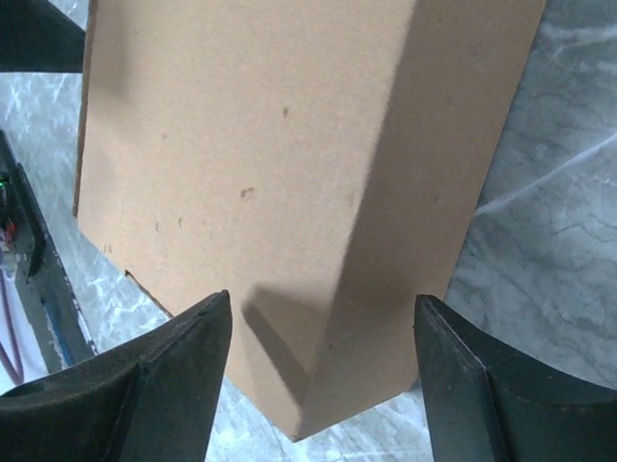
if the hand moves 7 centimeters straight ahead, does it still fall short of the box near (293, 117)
no
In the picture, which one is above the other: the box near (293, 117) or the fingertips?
the box near (293, 117)
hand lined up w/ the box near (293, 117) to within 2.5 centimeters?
no
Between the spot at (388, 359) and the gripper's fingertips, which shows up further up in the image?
the gripper's fingertips
